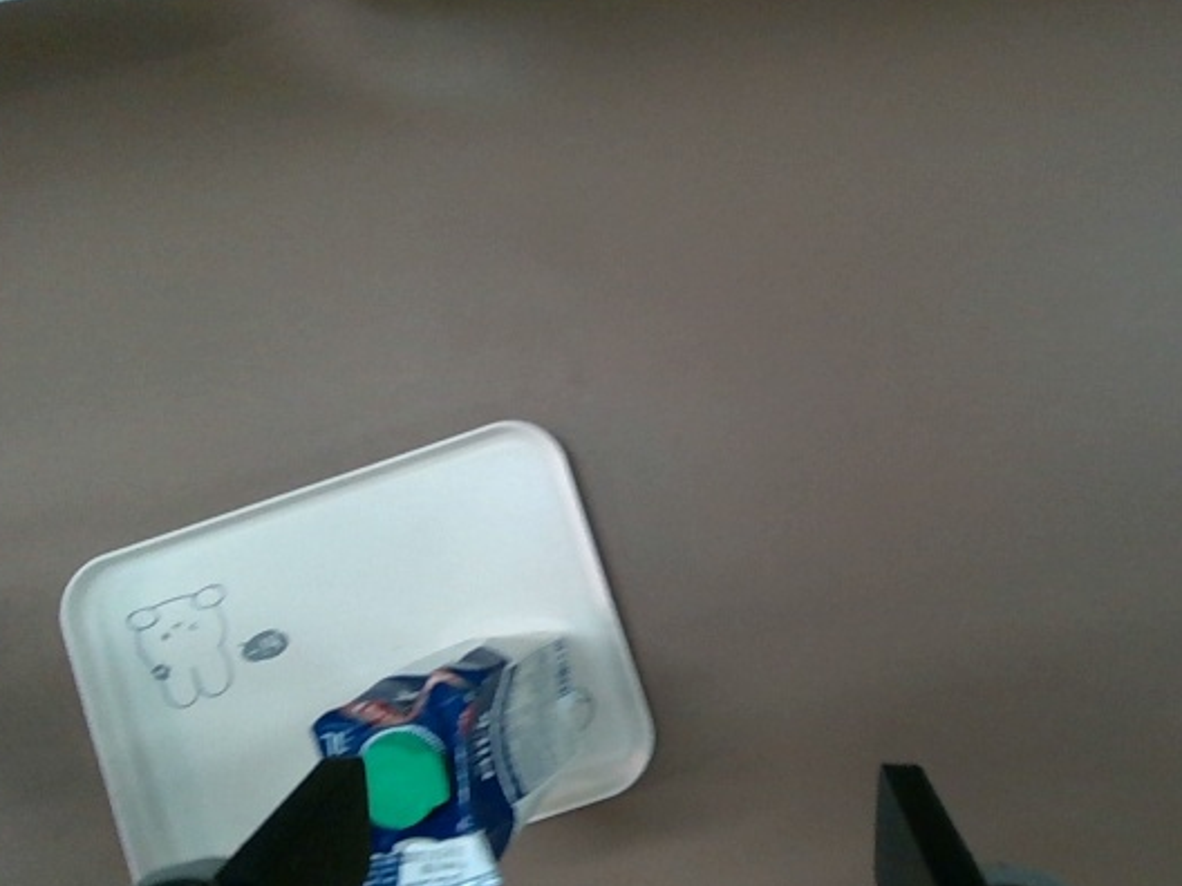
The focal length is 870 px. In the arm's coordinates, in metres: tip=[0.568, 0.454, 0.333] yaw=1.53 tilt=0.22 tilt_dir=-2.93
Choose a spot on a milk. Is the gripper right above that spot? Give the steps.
Milk: pixel (437, 795)
Going straight down, the gripper lands at: (698, 631)
Gap right in the picture ~ -0.092 m
Gap up in the picture ~ -0.045 m
Picture right, in the arm's axes = (cos(yaw), sin(yaw)) = (cos(1.53), sin(1.53)) = (0.041, 0.999)
Picture up, in the arm's axes = (-sin(yaw), cos(yaw)) = (-0.999, 0.041)
Move = gap right * picture right + gap up * picture up = -0.092 * (0.041, 0.999) + (-0.045) * (-0.999, 0.041) = (0.041, -0.094) m
New position = tip + move = (0.568, 0.454) + (0.041, -0.094) = (0.609, 0.360) m
Length of the move = sqrt(0.041**2 + (-0.094)**2) = 0.103 m
Lined up (within 0.02 m)? 0.103 >= 0.02, so no
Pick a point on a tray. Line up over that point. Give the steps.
Tray: pixel (348, 580)
Going straight down, the gripper lands at: (698, 631)
Gap right in the picture ~ -0.207 m
Gap up in the picture ~ 0.032 m
Picture right, in the arm's axes = (cos(yaw), sin(yaw)) = (cos(1.53), sin(1.53)) = (0.041, 0.999)
Picture up, in the arm's axes = (-sin(yaw), cos(yaw)) = (-0.999, 0.041)
Move = gap right * picture right + gap up * picture up = -0.207 * (0.041, 0.999) + 0.032 * (-0.999, 0.041) = (-0.040, -0.205) m
New position = tip + move = (0.568, 0.454) + (-0.040, -0.205) = (0.528, 0.249) m
Length of the move = sqrt((-0.040)**2 + (-0.205)**2) = 0.209 m
Lined up before the move (within 0.02 m)? 0.209 >= 0.02, so no
